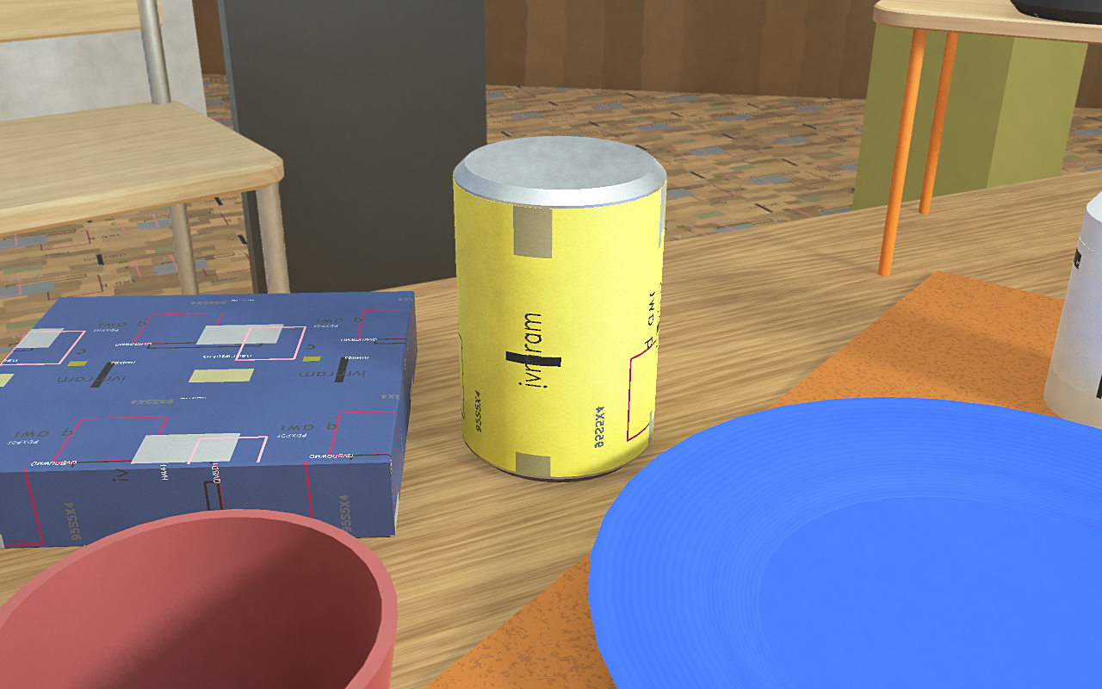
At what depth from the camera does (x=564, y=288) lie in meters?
0.354

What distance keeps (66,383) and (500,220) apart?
0.174 metres

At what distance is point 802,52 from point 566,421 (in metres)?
3.519

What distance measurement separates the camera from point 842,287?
559 millimetres

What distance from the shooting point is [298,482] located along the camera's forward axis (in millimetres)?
349

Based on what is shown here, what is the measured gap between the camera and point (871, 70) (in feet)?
7.505

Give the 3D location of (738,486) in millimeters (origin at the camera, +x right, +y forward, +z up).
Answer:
(63, 365, -48)

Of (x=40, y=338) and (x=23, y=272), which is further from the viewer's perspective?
(x=23, y=272)

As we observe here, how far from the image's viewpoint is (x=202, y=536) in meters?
0.233

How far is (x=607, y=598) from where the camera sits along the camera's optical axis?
30.6cm

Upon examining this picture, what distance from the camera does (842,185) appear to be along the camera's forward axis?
2794mm

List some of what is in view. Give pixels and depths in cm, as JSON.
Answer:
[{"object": "can", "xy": [559, 303], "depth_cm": 35.6}]

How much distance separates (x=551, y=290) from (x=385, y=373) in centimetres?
8.3

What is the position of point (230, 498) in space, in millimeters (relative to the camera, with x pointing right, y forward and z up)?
(-104, 350, -50)

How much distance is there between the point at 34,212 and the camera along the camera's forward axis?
3.869 feet

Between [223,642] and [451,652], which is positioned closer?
[223,642]

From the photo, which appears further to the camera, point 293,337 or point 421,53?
point 421,53

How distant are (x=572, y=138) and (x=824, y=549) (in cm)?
17.2
